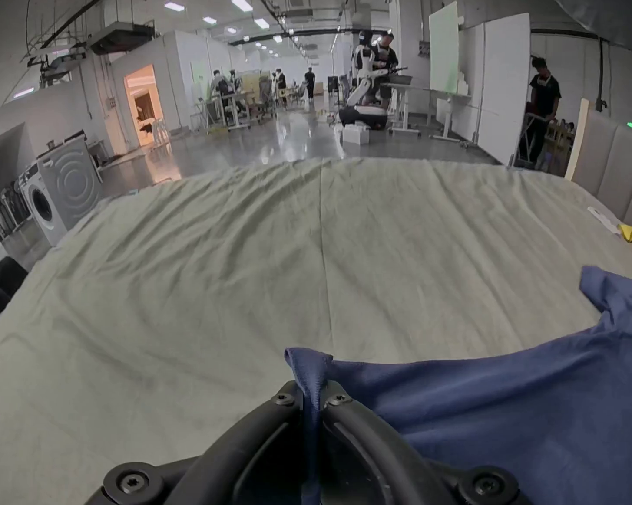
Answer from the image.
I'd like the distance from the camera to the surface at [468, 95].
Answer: About 255.2 cm
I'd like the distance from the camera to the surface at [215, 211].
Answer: About 47.8 cm
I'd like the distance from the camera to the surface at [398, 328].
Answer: About 23.9 cm
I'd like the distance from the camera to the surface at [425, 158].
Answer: About 228.7 cm
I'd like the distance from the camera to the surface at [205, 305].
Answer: About 27.9 cm
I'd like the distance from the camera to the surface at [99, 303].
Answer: About 28.7 cm
